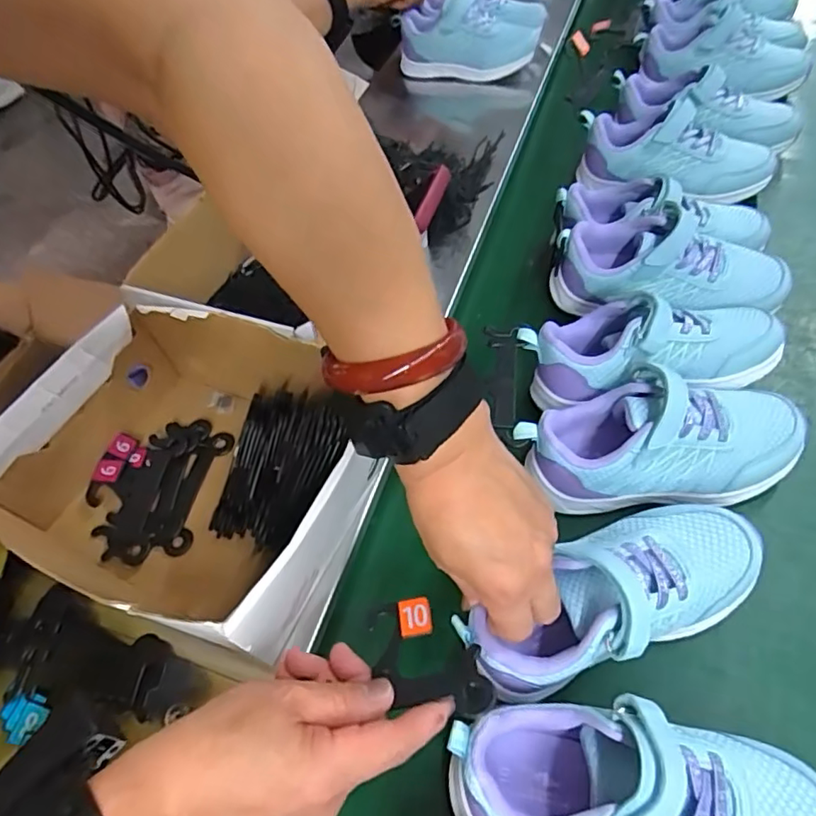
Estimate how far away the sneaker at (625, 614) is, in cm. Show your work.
Opposite edges: (479, 652), (760, 534)
Physical span across the line of sight ≈ 17.8 cm
Span in pixels = √((760 − 479)² + (652 − 534)²) = 305 px
Focal length ≈ 560 px
Depth = focal length × physical span ÷ span in pixels = 560 × 17.8 ÷ 305 = 32.7 cm
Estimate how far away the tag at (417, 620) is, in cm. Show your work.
Opposite edges: (411, 598), (417, 637)
Physical span across the line of sight ≈ 2.2 cm
Span in pixels = √((417 − 411)² + (637 − 598)²) = 39 px
Depth = focal length × physical span ÷ span in pixels = 560 × 2.2 ÷ 39 = 31.6 cm
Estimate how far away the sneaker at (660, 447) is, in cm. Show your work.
Opposite edges: (515, 438), (805, 422)
Physical span across the line of sight ≈ 20.3 cm
Span in pixels = √((805 − 515)² + (438 − 422)²) = 290 px
Depth = focal length × physical span ÷ span in pixels = 560 × 20.3 ÷ 290 = 39.2 cm
